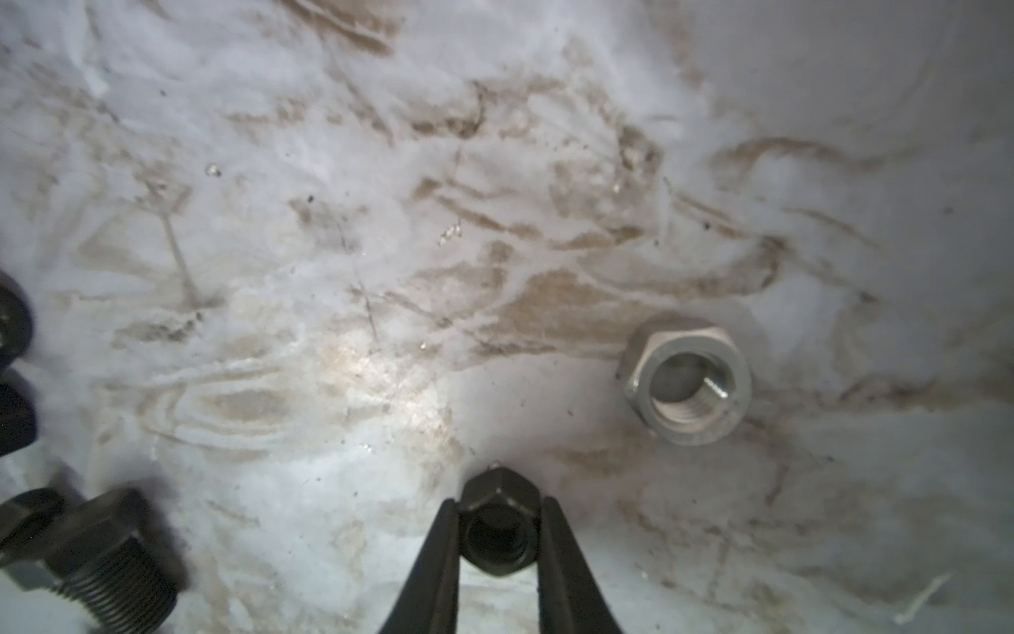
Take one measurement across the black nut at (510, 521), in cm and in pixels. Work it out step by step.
True span ≈ 1.9 cm
Opposite edges: (461, 521), (538, 521)
Apparent span = 538 - 461 = 77 px
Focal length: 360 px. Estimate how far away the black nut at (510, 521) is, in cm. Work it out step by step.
Distance = focal length × true span / apparent span = 360 × 1.9 / 77 = 8.9 cm
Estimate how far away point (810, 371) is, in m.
0.08
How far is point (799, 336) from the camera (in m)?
0.08
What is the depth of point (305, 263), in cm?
9.4
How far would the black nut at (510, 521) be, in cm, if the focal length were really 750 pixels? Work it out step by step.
Distance = focal length × true span / apparent span = 750 × 1.9 / 77 = 18.5 cm
